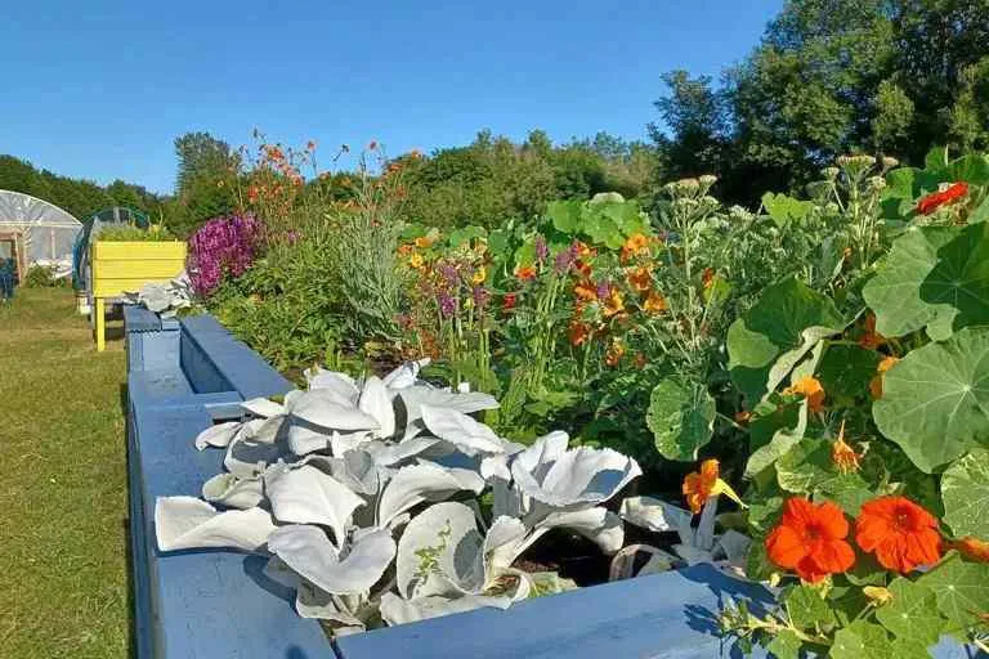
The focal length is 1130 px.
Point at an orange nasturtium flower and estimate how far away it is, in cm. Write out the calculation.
Position in the image: (811, 539)
Edge pixels: (781, 520), (851, 565)
Apparent size = sqrt((851 - 781)**2 + (565 - 520)**2) = 83 px
Physical size ~ 6.0 cm
Distance = focal length * physical size / apparent size = 1130 * 6.0 / 83 = 81.7 cm
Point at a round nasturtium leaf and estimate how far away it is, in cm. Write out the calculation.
Position in the image: (680, 417)
Edge pixels: (678, 377), (681, 460)
Apparent size = sqrt((681 - 678)**2 + (460 - 377)**2) = 83 px
Physical size ~ 7.6 cm
Distance = focal length * physical size / apparent size = 1130 * 7.6 / 83 = 103.5 cm
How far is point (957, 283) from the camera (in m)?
0.91
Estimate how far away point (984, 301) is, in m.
0.90
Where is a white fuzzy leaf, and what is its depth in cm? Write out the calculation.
Position in the image: (327, 559)
Edge pixels: (268, 547), (386, 566)
Apparent size = sqrt((386 - 268)**2 + (566 - 547)**2) = 120 px
Physical size ~ 9.0 cm
Distance = focal length * physical size / apparent size = 1130 * 9.0 / 120 = 84.8 cm
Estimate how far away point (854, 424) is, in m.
0.97
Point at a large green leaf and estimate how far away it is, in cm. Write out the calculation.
Position in the image: (778, 336)
Edge pixels: (735, 384), (818, 292)
Apparent size = sqrt((818 - 735)**2 + (384 - 292)**2) = 124 px
Physical size ~ 10.7 cm
Distance = focal length * physical size / apparent size = 1130 * 10.7 / 124 = 97.5 cm
